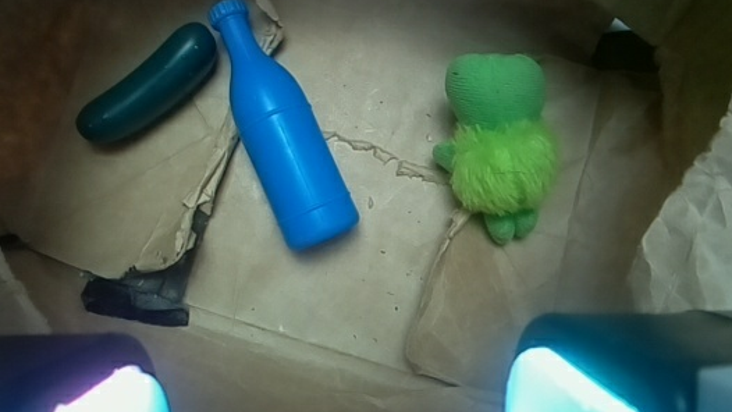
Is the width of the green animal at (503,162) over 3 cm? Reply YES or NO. YES
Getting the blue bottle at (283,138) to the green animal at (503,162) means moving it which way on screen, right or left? right
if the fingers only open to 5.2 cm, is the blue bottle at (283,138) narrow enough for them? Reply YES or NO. YES
